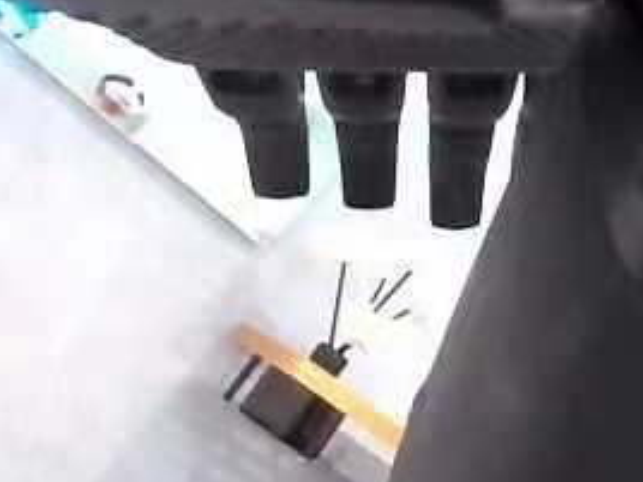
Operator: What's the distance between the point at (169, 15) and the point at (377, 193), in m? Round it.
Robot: About 0.08 meters
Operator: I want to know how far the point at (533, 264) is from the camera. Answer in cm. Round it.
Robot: About 7 centimeters
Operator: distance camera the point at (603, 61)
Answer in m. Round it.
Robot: About 0.06 meters
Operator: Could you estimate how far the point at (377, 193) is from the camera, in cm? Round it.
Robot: About 14 centimeters
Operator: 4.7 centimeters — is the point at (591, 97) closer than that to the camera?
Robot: Nope
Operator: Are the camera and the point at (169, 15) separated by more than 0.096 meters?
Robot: Nope
